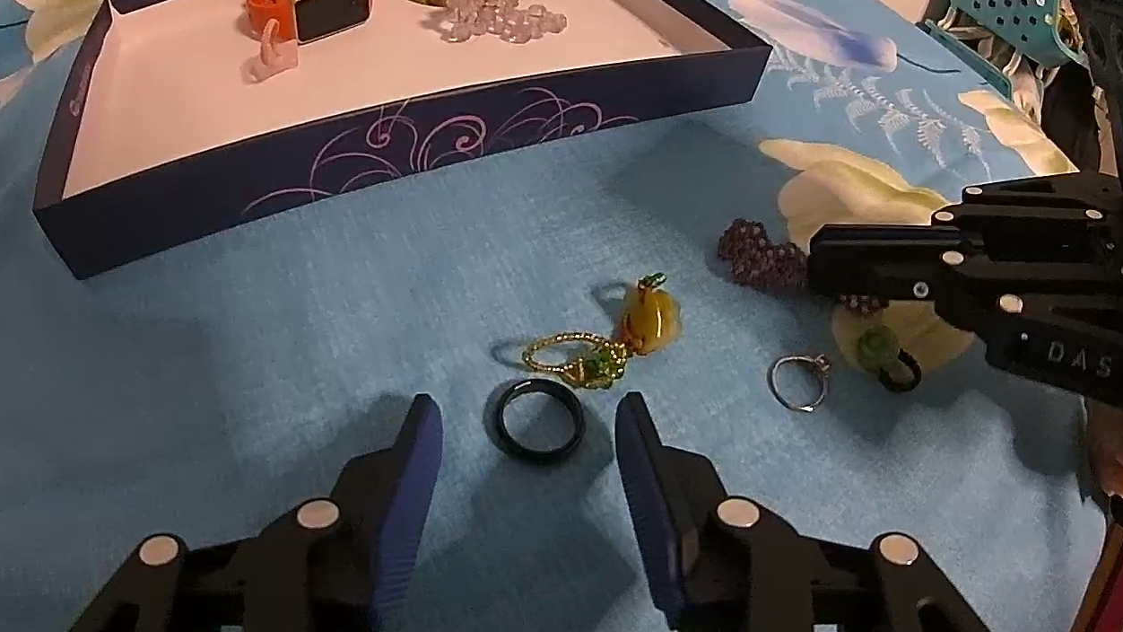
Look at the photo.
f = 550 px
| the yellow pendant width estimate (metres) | 0.017 |
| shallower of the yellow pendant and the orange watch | yellow pendant |
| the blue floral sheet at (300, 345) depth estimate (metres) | 0.137 |
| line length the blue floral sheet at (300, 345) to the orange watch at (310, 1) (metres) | 0.169 |
